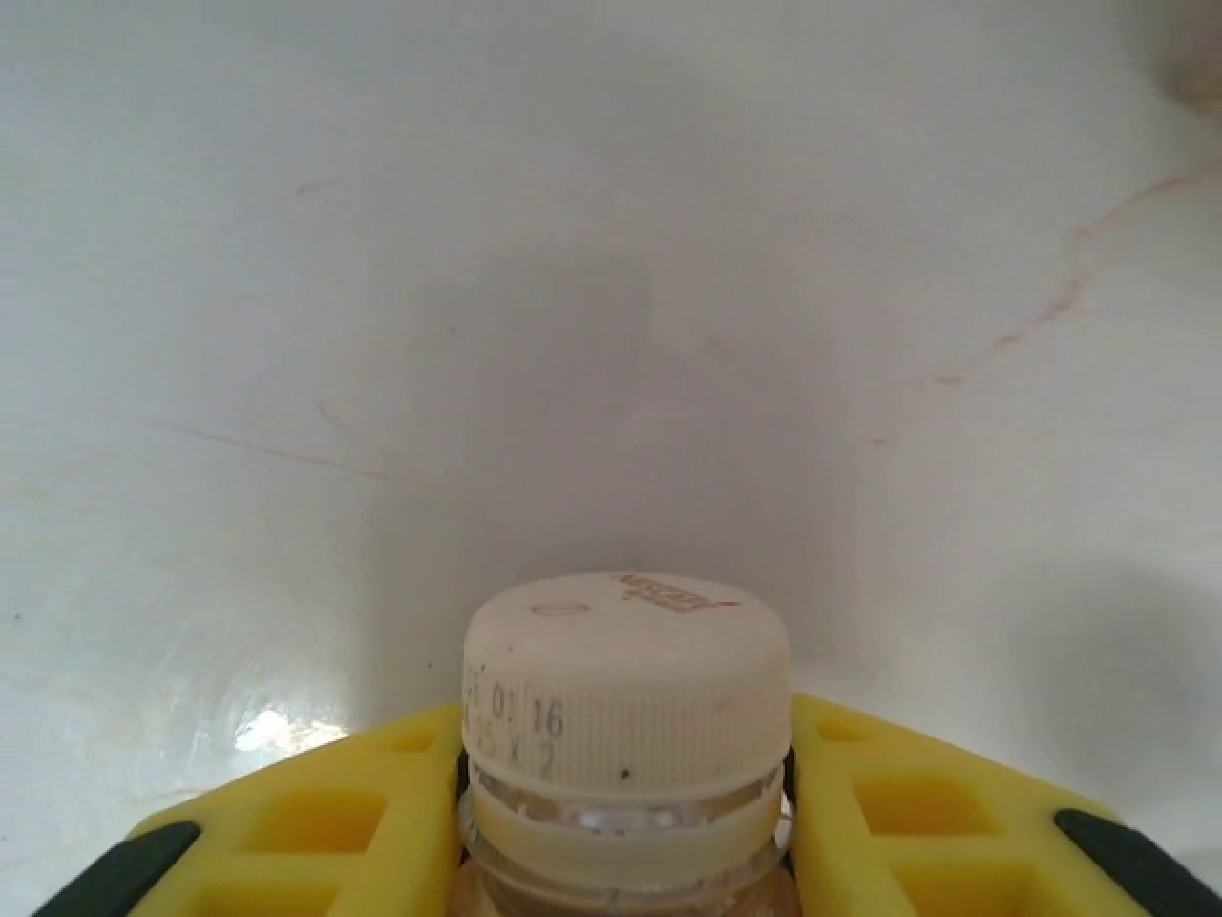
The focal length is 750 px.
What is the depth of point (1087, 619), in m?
0.108
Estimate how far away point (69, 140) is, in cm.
8.5
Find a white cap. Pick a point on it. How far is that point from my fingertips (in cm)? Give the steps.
Where the fingertips would meet: at (624, 737), depth ≈ 9.4 cm
White cap: at (617, 688), depth ≈ 6.1 cm
Forward = object depth − fingertip depth = 6.1 − 9.4 = -3.3 cm
Right of the fingertips ≈ -0.1 cm
Down from the fingertips ≈ -1.6 cm
Straight-line distance = √(forward² + right² + down²) = √((-3.3)² + (-0.1)² + (-1.6)²) = 3.7 cm
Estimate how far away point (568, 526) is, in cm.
9.8
